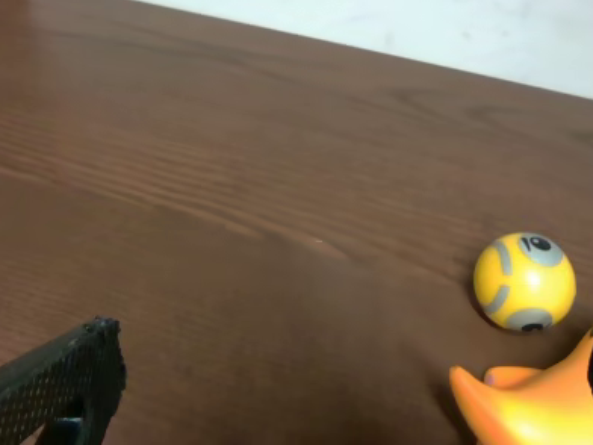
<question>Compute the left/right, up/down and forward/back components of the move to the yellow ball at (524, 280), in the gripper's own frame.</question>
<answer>right: 9.7cm, then down: 10.1cm, then forward: 14.8cm</answer>
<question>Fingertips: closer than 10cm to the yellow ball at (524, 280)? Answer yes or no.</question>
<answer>no</answer>
